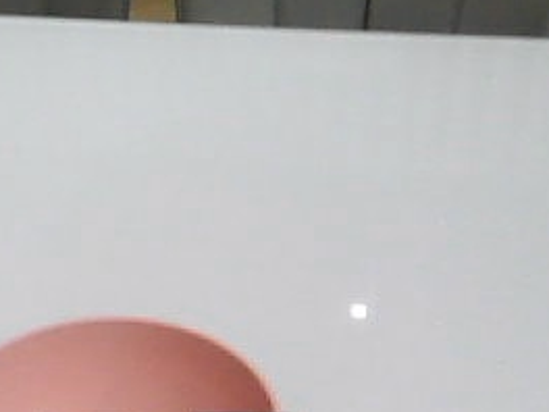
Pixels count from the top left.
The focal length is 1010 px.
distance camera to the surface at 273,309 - 21.7 in
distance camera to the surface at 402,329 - 21.2 in
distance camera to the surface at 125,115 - 29.7 in
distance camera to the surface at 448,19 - 52.0 in
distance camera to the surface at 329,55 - 33.8 in
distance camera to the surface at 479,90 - 31.5 in
